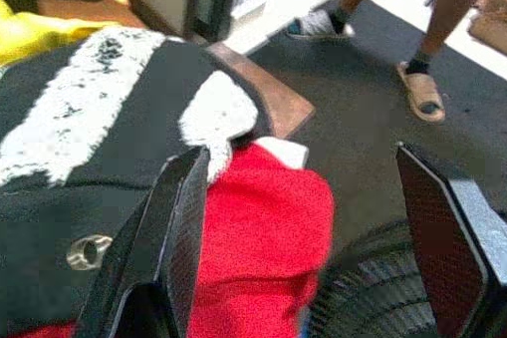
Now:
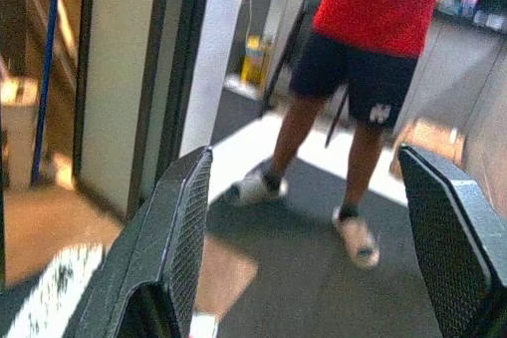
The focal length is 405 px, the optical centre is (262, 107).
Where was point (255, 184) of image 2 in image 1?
[320, 21]
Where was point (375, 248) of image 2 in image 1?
[441, 105]
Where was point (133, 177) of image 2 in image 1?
out of view
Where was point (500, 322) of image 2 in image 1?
on the gripper
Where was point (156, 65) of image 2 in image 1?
out of view
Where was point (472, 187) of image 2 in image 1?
on the gripper
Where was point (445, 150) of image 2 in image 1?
out of view
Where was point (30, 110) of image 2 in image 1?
out of view
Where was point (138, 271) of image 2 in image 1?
on the gripper
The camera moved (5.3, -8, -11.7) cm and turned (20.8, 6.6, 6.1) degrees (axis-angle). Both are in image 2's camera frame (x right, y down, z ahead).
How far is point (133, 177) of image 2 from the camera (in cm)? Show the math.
Same point in image 1: out of view, so can't triangulate
Estimated depth ~ 110.0 cm
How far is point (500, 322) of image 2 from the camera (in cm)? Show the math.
Same point in image 1: it moves with the camera, so can't triangulate
Estimated depth ~ 6.8 cm
